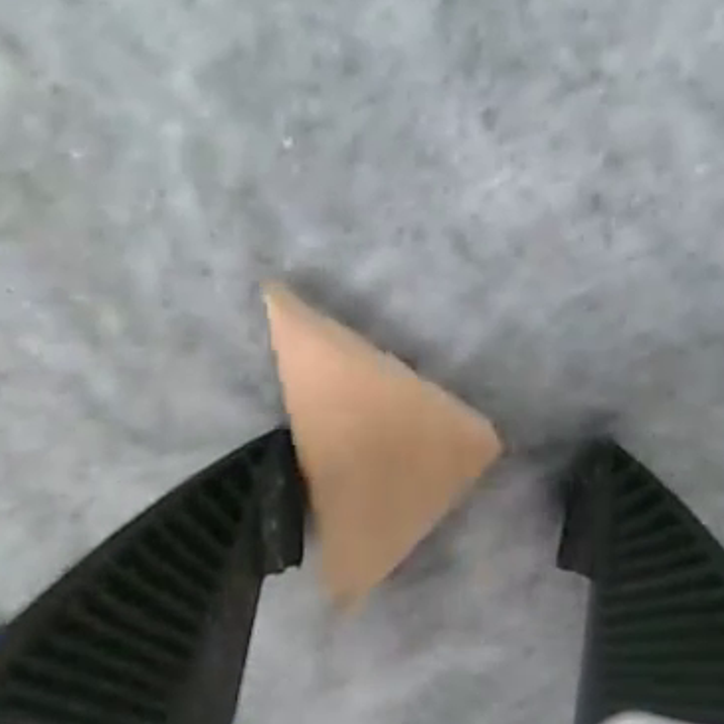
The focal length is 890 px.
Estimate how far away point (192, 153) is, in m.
0.100
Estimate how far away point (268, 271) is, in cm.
10.6
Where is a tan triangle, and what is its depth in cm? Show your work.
Position in the image: (390, 448)
Opposite edges: (296, 448), (472, 408)
Span in pixels = √((472 - 296)² + (448 - 408)²) = 180 px
Real span ≈ 2.3 cm
Distance = focal length · real span / span in pixels = 890 · 2.3 / 180 = 11.4 cm
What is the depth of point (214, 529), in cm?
10.7
